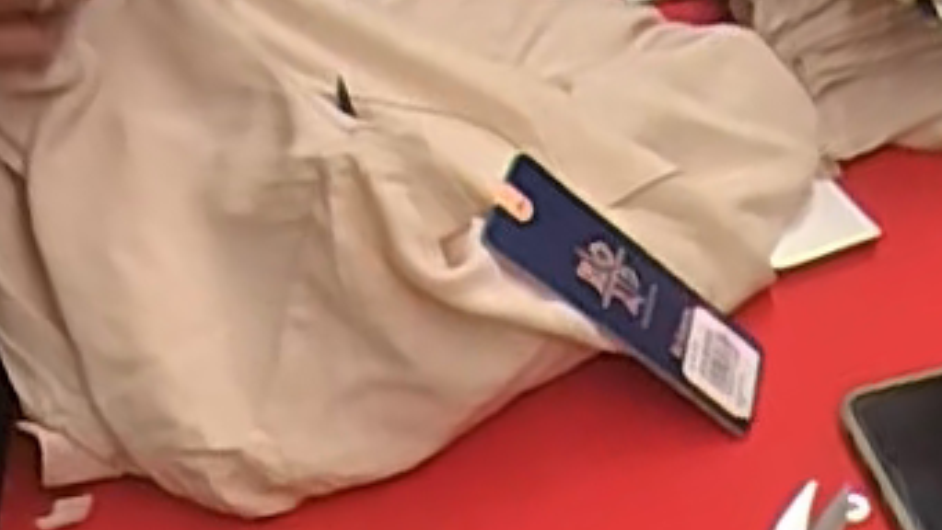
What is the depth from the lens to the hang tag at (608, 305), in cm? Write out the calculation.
Opposite edges: (496, 196), (756, 410)
Actual span across the line of sight ≈ 11.6 cm
Span in pixels = √((756 − 496)² + (410 − 196)²) = 337 px
Focal length ≈ 1600 px
Distance from the camera = focal length × actual span / span in pixels = 1600 × 11.6 / 337 = 55.1 cm
